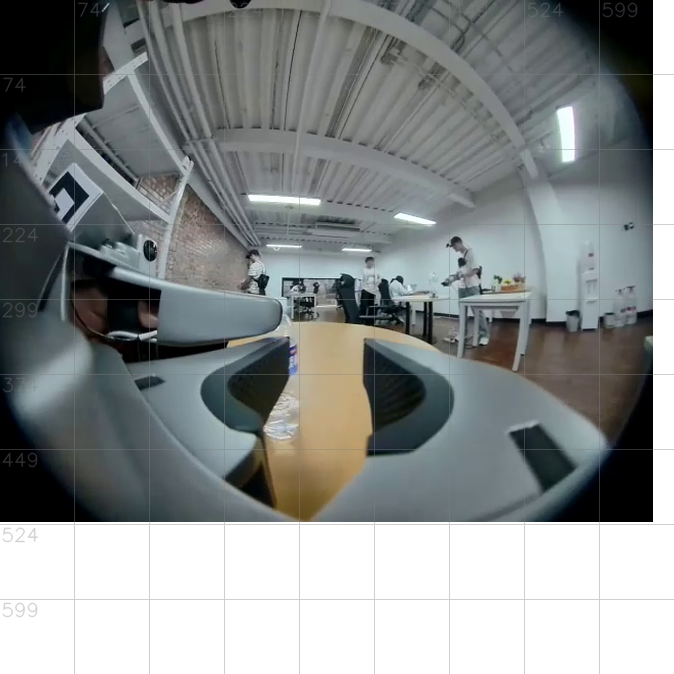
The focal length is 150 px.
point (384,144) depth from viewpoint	1.79 m
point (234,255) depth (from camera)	3.68 m
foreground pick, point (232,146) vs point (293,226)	point (232,146)
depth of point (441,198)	2.90 m
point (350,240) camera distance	4.88 m
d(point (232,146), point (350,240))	4.02 m
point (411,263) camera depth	4.37 m
